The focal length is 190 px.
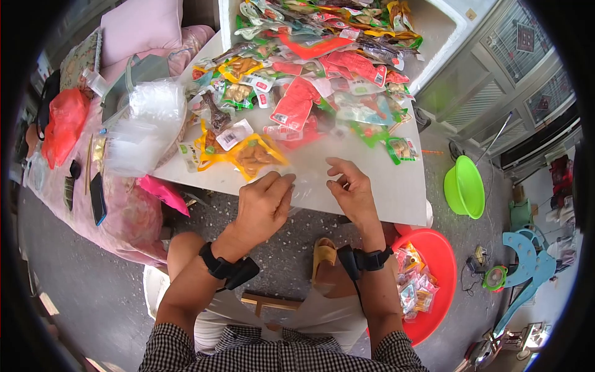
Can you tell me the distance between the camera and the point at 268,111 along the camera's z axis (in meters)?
0.435

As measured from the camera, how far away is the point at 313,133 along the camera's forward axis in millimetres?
425

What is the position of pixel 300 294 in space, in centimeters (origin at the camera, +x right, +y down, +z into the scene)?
(0.7, 48.8, 75.8)

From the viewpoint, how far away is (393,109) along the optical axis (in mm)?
437

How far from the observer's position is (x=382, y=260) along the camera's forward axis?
0.963ft

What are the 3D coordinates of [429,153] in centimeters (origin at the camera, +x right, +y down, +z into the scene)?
(97.7, -24.8, 116.3)

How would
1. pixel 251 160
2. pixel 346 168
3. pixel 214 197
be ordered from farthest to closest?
pixel 214 197, pixel 251 160, pixel 346 168

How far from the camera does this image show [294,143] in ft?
1.344

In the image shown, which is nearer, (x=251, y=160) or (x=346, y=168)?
(x=346, y=168)

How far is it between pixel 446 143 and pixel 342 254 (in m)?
1.538

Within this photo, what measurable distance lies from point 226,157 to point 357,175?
0.258m

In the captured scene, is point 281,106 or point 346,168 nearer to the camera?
point 346,168

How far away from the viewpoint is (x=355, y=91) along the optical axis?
361 millimetres

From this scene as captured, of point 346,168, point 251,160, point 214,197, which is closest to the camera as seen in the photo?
point 346,168

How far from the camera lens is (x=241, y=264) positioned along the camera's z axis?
0.293 m

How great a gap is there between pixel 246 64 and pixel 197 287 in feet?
1.551

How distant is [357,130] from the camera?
0.429m

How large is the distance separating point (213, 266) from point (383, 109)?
1.617 feet

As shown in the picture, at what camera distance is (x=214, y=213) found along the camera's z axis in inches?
31.28

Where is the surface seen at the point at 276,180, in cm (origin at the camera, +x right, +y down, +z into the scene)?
(-3.1, -0.8, 26.6)

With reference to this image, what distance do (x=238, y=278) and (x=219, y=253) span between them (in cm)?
7.3

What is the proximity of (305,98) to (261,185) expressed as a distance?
251mm
